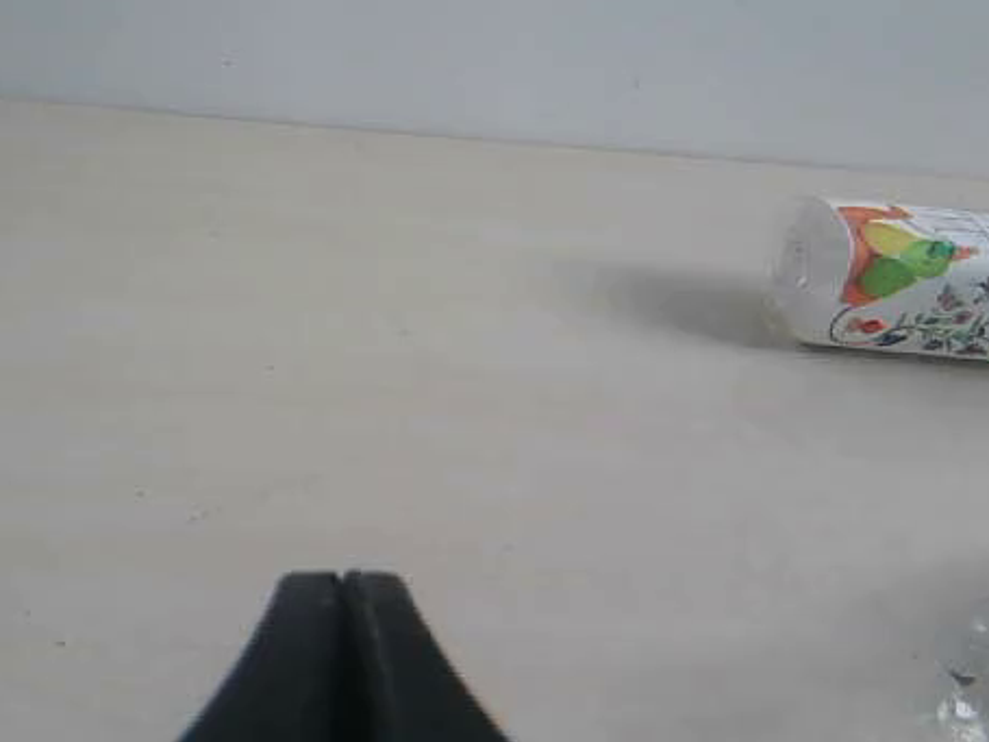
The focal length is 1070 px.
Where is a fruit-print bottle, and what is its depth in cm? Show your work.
Position in the image: (920, 283)
Edge pixels: (901, 355), (915, 208)
Size in the image = sqrt((915 - 901)^2 + (355 - 208)^2) = 148 px
True size ≈ 7.1 cm
Depth = focal length * true size / size in the image = 1070 * 7.1 / 148 = 51.3 cm
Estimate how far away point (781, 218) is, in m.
0.65
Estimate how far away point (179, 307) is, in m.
0.49
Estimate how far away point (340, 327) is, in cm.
49.5
